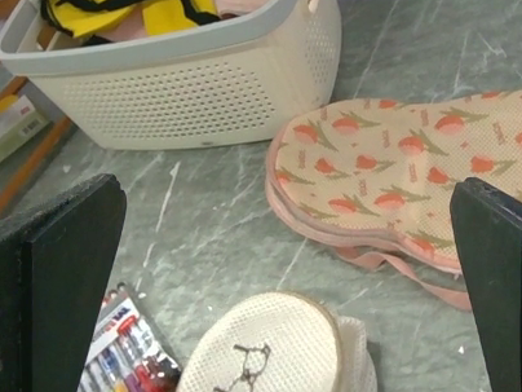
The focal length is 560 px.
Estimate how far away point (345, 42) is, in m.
0.763
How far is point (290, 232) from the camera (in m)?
0.596
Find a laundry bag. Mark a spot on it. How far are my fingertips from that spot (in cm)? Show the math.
Where the fingertips would meet: pixel (285, 191), depth ≈ 14.9 cm
Laundry bag: pixel (279, 375), depth ≈ 43.8 cm
Ahead = object depth − fingertip depth = 43.8 − 14.9 = 28.9 cm
Right of the fingertips ≈ -1.6 cm
Down from the fingertips ≈ 18.1 cm
Total distance = √(ahead² + right² + down²) = √(28.9² + (-1.6)² + 18.1²) = 34.1 cm
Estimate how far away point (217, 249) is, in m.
0.611
